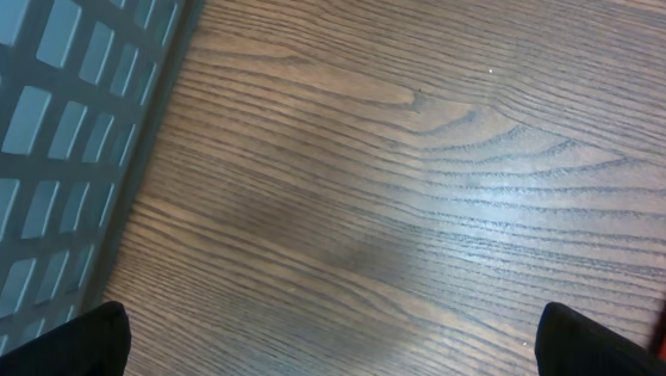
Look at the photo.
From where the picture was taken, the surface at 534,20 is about 244 millimeters away.
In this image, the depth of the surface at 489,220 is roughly 241 millimeters.
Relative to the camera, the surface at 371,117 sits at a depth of 250 millimeters.
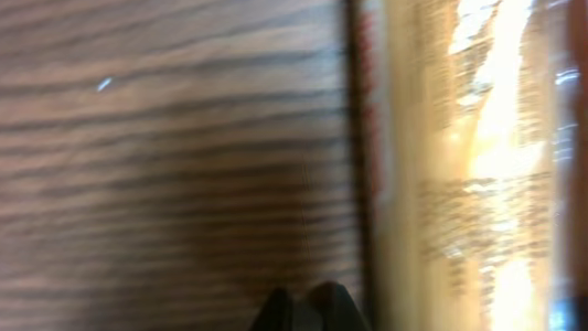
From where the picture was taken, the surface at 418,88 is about 76 millimeters away.
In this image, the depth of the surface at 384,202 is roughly 84 millimeters.
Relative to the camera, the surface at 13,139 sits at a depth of 94 millimeters.
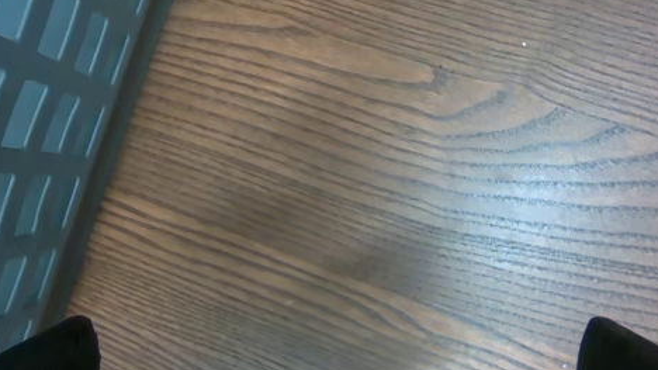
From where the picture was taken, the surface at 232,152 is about 257 millimeters away.
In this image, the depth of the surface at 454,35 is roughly 247 millimeters.
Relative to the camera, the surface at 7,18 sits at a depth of 142 millimeters.
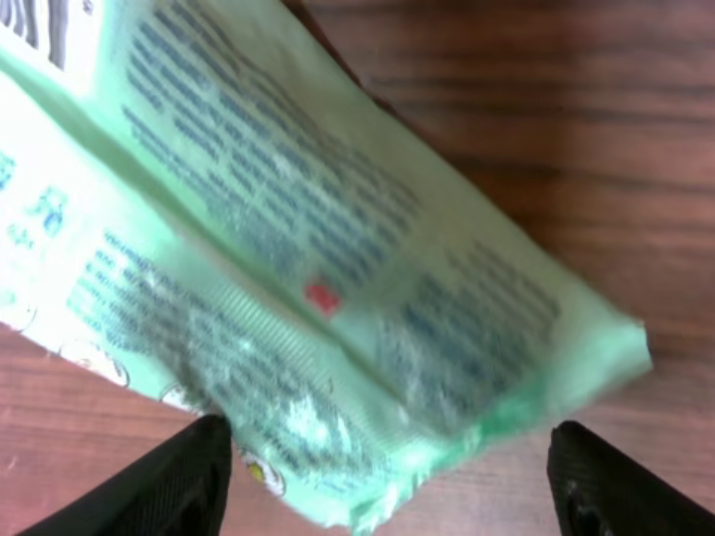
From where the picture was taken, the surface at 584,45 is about 69 millimeters away.
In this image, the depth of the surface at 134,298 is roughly 98 millimeters.
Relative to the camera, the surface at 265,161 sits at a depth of 84 millimeters.
